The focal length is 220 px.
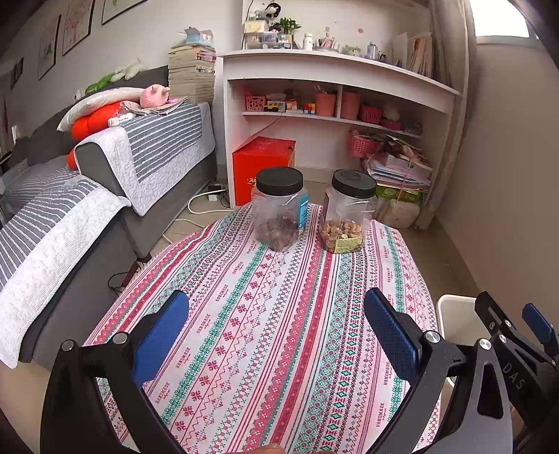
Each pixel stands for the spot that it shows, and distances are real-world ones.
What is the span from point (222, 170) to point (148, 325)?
1.364 metres

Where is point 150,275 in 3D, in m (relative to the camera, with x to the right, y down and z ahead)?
(-0.276, 0.104, 0.399)

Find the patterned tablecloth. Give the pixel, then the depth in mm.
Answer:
(281, 316), 353 mm

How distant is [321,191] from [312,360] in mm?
1096

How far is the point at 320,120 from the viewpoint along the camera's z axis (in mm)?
1146

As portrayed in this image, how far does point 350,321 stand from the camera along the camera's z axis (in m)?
0.343

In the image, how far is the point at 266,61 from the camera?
2.151 feet

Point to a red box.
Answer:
(262,164)

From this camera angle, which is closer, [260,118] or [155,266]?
[155,266]

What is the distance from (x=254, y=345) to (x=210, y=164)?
111.7 centimetres

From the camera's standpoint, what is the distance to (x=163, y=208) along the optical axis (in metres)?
0.834

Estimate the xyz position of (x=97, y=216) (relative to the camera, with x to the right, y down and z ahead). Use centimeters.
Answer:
(-50.0, -3.1, 44.2)

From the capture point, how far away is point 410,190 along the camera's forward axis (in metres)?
0.876

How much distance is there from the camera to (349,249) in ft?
1.560

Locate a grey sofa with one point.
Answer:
(86,196)

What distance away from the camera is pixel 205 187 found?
1207 mm

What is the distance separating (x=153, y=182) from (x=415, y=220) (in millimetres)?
1198

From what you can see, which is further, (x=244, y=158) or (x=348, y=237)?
(x=244, y=158)

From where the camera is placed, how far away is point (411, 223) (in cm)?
96.5

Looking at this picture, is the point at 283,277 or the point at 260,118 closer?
the point at 283,277
